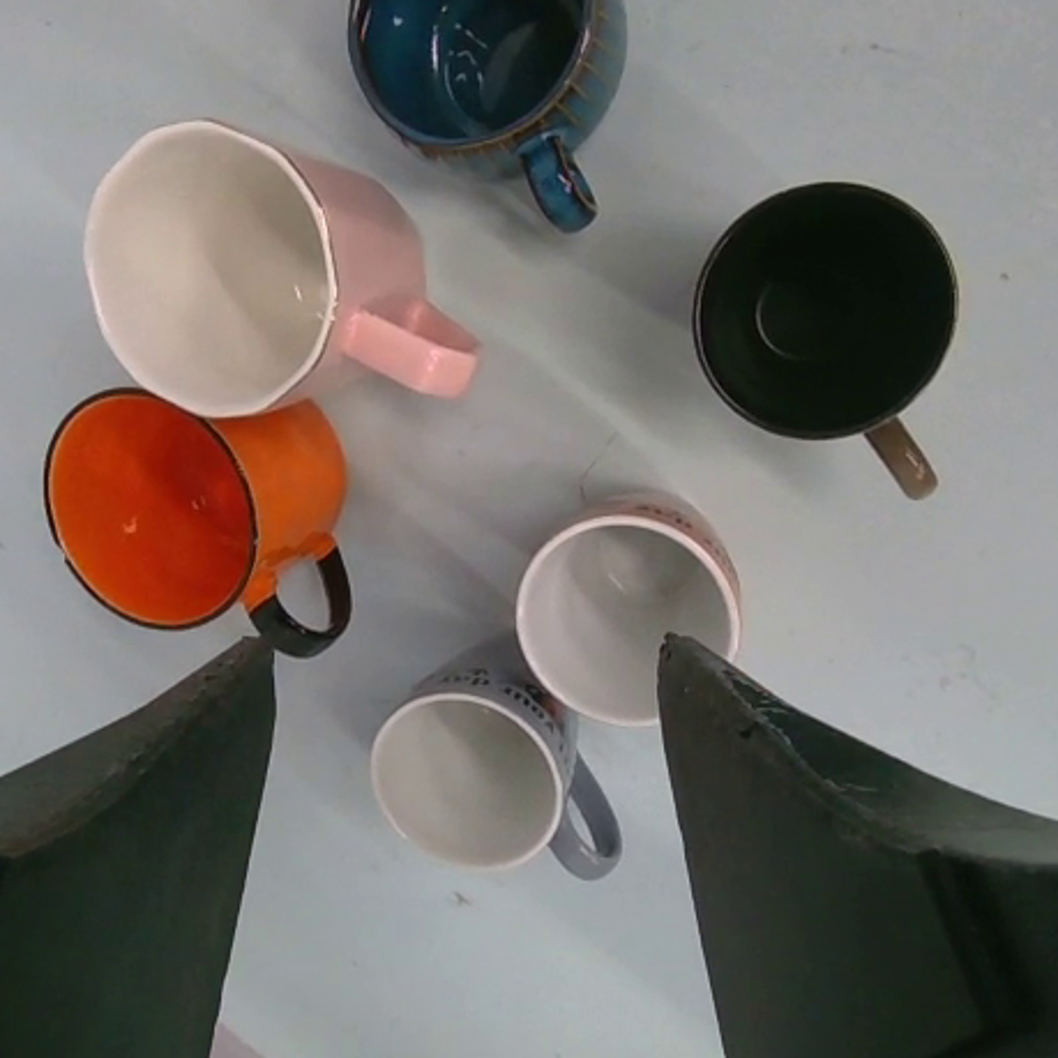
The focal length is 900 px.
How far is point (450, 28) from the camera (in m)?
0.317
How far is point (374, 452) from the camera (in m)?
0.380
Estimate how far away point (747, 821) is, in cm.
10.2
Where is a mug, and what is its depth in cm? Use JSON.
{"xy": [252, 270], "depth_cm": 35.1}
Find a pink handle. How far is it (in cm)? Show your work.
Location: (411, 344)
Opposite edges: (357, 313), (474, 372)
Size in the image = √((474 − 357)² + (372 − 313)²) = 131 px
Physical size ≈ 3.8 cm
Depth = focal length × physical size ÷ size in the image = 900 × 3.8 ÷ 131 = 26.1 cm
